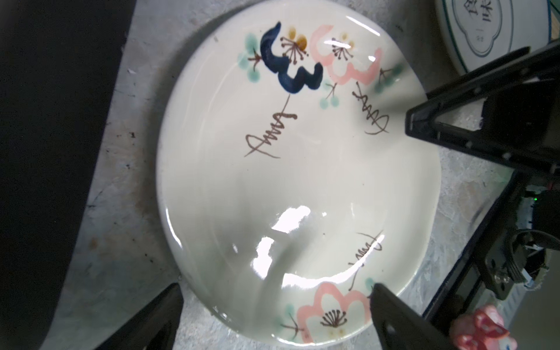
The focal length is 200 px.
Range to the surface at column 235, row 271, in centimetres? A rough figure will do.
Roughly 11 cm from the viewpoint.
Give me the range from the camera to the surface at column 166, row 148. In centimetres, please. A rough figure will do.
9 cm.
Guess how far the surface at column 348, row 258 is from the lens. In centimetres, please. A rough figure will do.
The surface at column 348, row 258 sits about 14 cm away.
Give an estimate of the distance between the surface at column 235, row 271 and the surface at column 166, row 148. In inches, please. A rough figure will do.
Somewhere around 3 in.
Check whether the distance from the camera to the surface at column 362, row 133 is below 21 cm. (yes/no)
yes
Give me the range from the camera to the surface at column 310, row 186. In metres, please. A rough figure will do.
I'd estimate 0.13 m.
